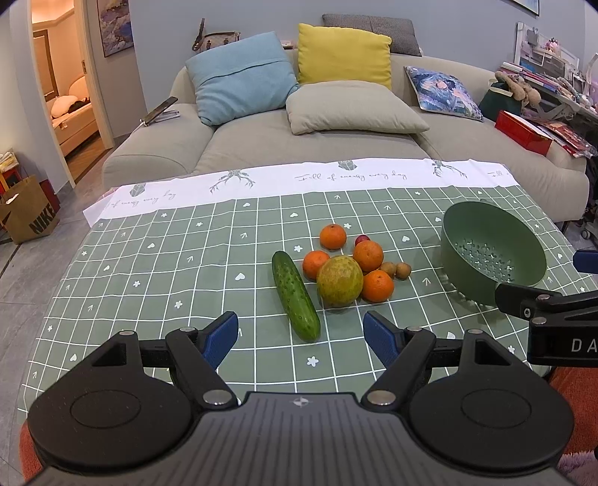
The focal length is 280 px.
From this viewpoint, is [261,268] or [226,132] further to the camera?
[226,132]

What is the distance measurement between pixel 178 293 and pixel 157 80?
4.722 ft

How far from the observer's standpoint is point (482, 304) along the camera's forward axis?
362 mm

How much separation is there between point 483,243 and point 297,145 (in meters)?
0.564

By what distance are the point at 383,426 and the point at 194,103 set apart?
4.447 ft

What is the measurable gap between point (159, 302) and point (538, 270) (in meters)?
0.606

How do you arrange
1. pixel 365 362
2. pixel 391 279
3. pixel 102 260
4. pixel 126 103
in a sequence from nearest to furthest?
pixel 365 362 → pixel 391 279 → pixel 102 260 → pixel 126 103

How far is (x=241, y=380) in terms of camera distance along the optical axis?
0.307 metres

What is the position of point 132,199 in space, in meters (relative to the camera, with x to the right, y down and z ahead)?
(-0.445, -0.133, 0.633)

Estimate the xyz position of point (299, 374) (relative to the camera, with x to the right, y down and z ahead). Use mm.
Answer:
(-1, 150, 312)

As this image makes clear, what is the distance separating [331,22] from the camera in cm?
107.2

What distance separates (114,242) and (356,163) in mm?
615

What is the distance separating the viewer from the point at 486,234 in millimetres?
436

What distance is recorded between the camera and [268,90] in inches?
39.32

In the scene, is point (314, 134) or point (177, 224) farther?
point (314, 134)

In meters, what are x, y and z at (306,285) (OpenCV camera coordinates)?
(0.009, 0.054, 0.412)

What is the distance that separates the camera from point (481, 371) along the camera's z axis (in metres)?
0.062

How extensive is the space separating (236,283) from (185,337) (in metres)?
0.334

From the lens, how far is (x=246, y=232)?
0.507m

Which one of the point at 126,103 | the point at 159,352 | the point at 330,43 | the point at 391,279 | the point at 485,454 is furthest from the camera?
the point at 126,103

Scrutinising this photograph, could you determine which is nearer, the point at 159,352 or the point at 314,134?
the point at 159,352

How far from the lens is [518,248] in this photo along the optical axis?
1.269 ft

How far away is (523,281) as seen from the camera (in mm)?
351
